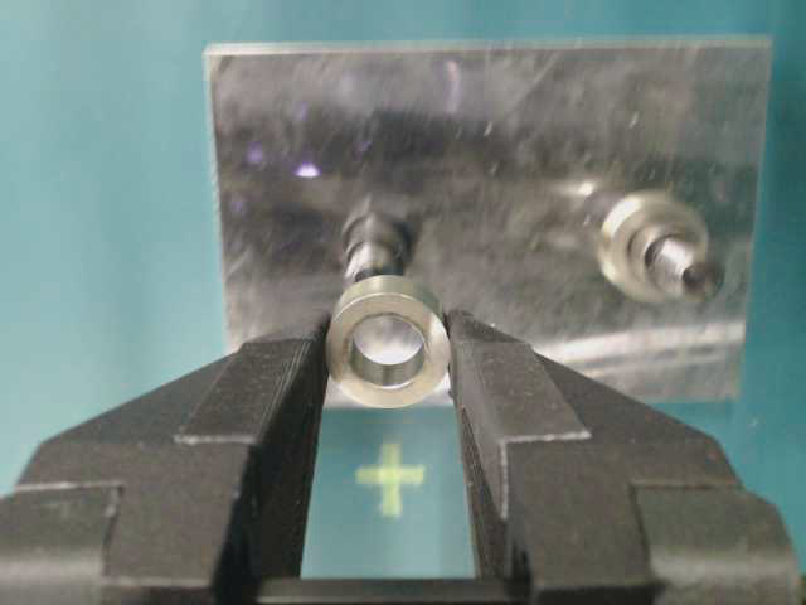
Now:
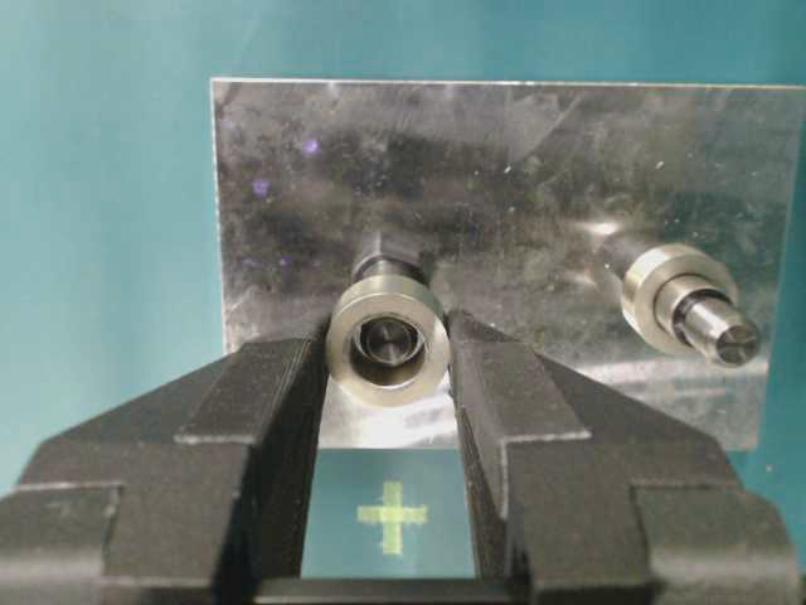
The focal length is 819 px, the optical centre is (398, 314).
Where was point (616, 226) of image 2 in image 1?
[594, 183]
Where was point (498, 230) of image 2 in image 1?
[481, 189]
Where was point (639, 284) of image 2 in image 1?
[612, 233]
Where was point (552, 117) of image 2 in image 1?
[529, 78]
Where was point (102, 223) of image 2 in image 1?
[106, 198]
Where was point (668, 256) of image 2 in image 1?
[638, 206]
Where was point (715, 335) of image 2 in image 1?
[679, 273]
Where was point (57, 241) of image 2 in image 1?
[64, 216]
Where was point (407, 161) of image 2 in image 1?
[392, 126]
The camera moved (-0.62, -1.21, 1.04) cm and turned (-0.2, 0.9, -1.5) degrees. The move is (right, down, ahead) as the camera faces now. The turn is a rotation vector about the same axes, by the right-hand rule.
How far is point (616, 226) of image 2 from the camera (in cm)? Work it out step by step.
Same point in image 1: (594, 183)
Lens distortion: small
Without the rotation = (594, 183) rotated by (0.2, -0.9, 1.5) degrees = (584, 186)
Disparity in y = 186 - 226 = -40 px
Pixels from centre = 186 - 314 = -128 px
Depth = (focal length × move down - pixels from centre × move ahead) / disparity = (819 × (-1.21) - (-128) × 1.04) / (-40) = (-990.99 - (-133.12)) / (-40) = -857.87 / (-40) = 21.4 cm
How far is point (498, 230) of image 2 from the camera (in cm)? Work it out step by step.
Same point in image 1: (481, 189)
Lens distortion: small
Without the rotation = (481, 189) rotated by (0.2, -0.9, 1.5) degrees = (471, 188)
Disparity in y = 188 - 230 = -42 px
Pixels from centre = 188 - 314 = -126 px
Depth = (focal length × move down - pixels from centre × move ahead) / disparity = (819 × (-1.21) - (-126) × 1.04) / (-42) = (-990.99 - (-131.04)) / (-42) = -859.95 / (-42) = 20.5 cm
